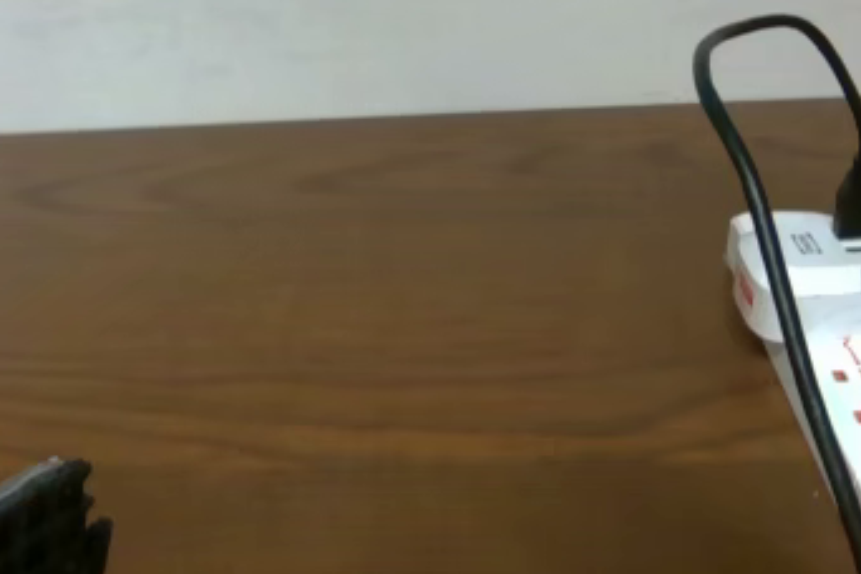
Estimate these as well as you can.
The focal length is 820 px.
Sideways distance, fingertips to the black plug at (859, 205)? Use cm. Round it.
About 15 cm to the right, I think.
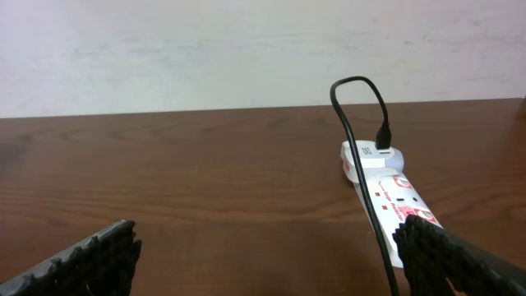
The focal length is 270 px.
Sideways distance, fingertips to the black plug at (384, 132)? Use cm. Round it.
About 15 cm to the right, I think.
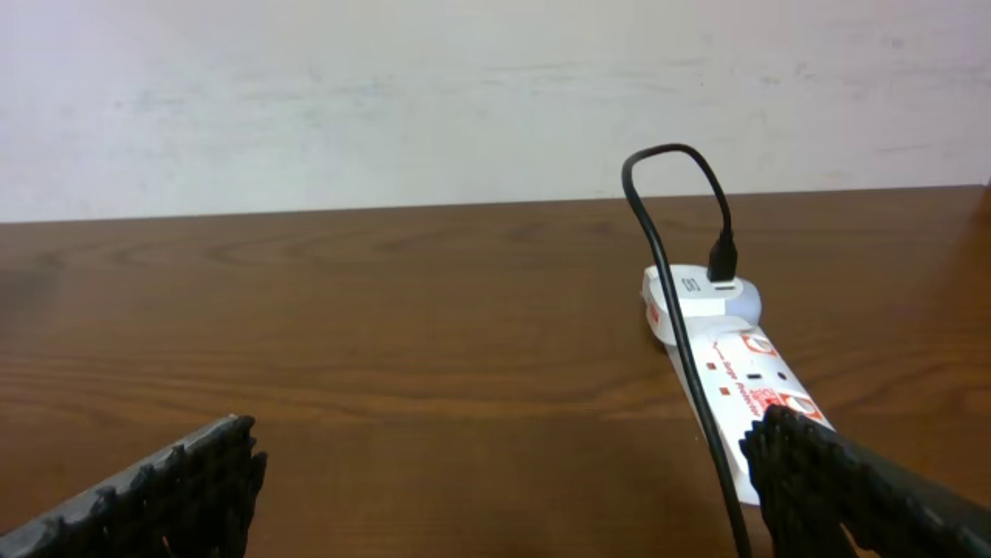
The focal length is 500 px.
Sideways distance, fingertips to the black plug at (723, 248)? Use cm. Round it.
About 15 cm to the right, I think.
